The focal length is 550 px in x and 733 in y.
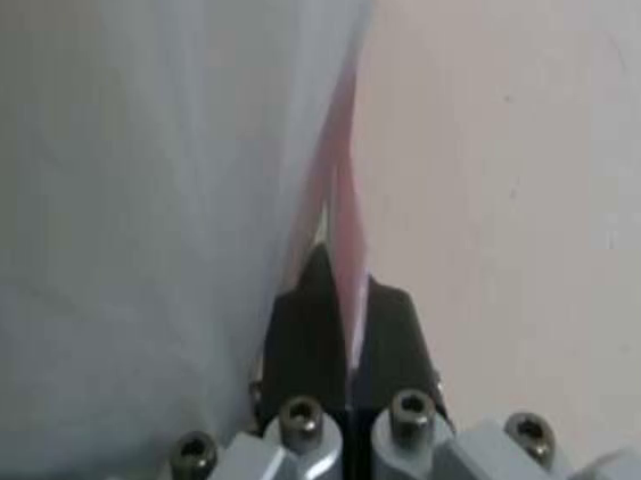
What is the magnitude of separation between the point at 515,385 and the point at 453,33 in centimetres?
32.9

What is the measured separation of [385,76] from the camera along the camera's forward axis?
0.64m

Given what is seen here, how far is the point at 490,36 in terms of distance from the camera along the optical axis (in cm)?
61.3

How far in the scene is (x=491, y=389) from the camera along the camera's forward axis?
2.314 ft

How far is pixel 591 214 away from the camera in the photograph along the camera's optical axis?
63.6cm

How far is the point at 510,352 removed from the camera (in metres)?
0.69

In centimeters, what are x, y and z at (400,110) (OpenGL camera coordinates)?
(9.2, 11.2, -64.8)

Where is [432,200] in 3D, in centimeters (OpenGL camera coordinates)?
(13.1, 3.5, -66.6)

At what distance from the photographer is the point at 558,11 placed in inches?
23.43

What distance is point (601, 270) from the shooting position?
648 millimetres

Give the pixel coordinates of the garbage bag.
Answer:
(29,155)

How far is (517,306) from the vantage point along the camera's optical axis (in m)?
0.68

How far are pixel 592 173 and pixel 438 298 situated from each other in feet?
0.66

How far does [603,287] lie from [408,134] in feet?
0.85

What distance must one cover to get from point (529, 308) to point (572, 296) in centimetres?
4.7
